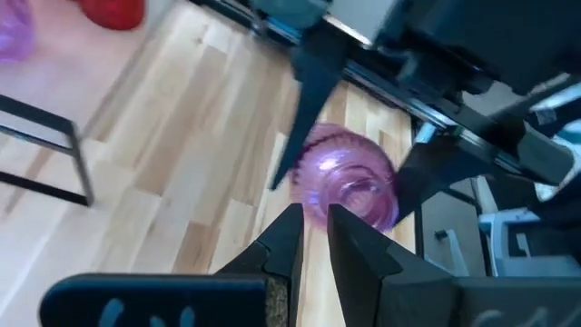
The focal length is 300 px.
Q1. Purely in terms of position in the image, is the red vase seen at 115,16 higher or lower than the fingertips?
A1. The red vase seen at 115,16 is higher in the image.

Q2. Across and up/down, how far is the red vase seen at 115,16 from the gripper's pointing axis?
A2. To center the red vase seen at 115,16 on the tool axis, the gripper moves 17.9 centimetres to the left and 9.4 centimetres up.

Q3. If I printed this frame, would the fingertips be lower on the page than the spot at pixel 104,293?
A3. No.

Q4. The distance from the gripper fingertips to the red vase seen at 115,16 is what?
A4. Measured at the fingertips, my distance to the red vase seen at 115,16 is 29.3 centimetres.

